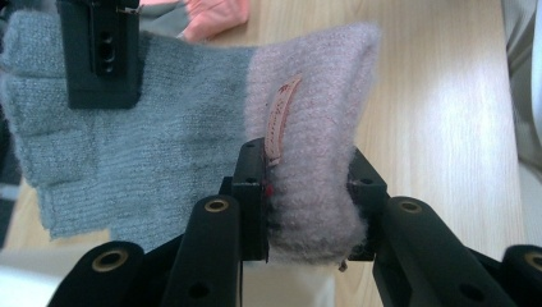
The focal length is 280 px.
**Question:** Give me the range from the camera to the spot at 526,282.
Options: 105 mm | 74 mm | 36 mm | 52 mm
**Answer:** 52 mm

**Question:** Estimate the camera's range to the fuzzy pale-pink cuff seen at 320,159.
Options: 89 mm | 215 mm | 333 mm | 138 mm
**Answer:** 89 mm

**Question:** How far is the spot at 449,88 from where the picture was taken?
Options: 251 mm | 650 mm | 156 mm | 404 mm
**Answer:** 251 mm

